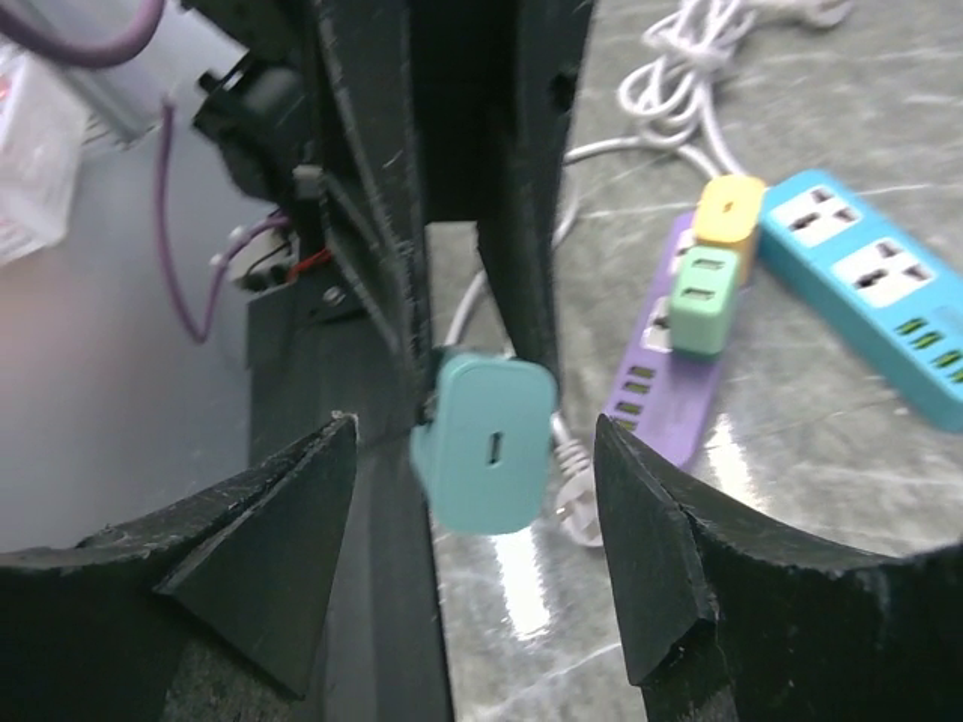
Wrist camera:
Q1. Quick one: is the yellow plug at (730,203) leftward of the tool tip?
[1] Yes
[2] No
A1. 2

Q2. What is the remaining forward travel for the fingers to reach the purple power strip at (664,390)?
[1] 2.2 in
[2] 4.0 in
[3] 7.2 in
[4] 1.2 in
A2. 2

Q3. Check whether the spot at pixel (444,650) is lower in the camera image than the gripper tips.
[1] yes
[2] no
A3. 1

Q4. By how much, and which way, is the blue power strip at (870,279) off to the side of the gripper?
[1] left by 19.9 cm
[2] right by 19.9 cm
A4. 2

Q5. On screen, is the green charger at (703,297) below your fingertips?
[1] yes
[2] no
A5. 2

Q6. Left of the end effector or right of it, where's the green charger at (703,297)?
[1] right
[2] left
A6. 1

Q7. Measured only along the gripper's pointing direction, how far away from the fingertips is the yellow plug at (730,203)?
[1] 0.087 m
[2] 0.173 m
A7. 2

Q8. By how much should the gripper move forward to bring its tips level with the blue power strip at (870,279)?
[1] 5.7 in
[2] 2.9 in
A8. 1

